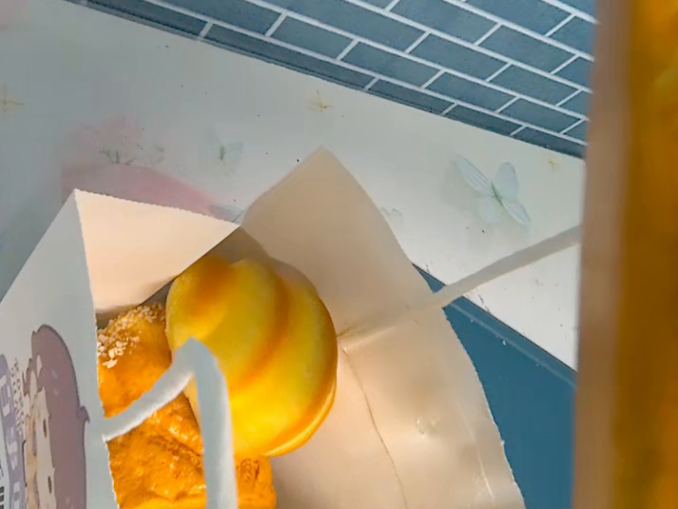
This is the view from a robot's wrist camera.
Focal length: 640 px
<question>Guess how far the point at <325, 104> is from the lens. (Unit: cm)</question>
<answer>About 68.5 cm.</answer>
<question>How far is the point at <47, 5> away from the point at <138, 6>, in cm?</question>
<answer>About 9.2 cm.</answer>
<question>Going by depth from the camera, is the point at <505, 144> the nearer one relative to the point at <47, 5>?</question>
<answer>No.</answer>
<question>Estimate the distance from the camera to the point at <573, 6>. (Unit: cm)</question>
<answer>About 70.6 cm.</answer>
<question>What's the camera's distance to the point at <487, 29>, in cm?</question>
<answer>About 71.0 cm.</answer>
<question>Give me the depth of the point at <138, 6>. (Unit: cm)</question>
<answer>About 57.0 cm.</answer>
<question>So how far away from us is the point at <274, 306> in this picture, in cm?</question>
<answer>About 22.5 cm.</answer>
